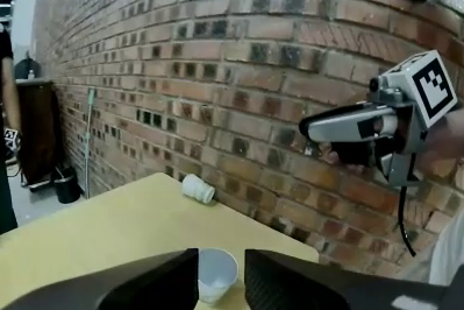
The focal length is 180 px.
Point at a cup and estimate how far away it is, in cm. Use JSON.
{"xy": [201, 191], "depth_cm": 51.9}
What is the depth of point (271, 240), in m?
0.436
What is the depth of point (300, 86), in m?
0.351
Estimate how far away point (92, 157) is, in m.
1.067
